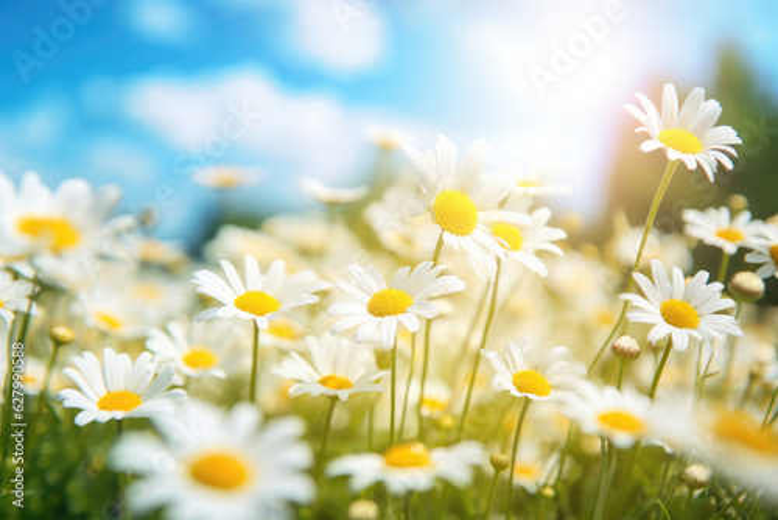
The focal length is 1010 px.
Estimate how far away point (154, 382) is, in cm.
29.8
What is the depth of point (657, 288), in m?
0.316
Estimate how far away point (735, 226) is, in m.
0.360
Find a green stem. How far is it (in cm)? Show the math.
Position in the image: (640, 252)
Edge pixels: (590, 371), (672, 161)
Span in pixels = √((672 − 590)² + (371 − 161)²) = 225 px
Real span ≈ 7.2 cm
Distance from the camera = focal length × real span / span in pixels = 1010 × 7.2 / 225 = 32.3 cm
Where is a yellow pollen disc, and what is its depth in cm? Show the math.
Position in the image: (50, 231)
Edge pixels: (17, 221), (80, 240)
Span in pixels = √((80 − 17)² + (240 − 221)²) = 66 px
Real span ≈ 1.8 cm
Distance from the camera = focal length × real span / span in pixels = 1010 × 1.8 / 66 = 27.5 cm
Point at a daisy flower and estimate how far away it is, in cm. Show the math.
Position in the image: (410, 466)
Edge pixels: (327, 474), (483, 461)
Span in pixels = √((483 − 327)² + (474 − 461)²) = 157 px
Real span ≈ 4.1 cm
Distance from the camera = focal length × real span / span in pixels = 1010 × 4.1 / 157 = 26.4 cm
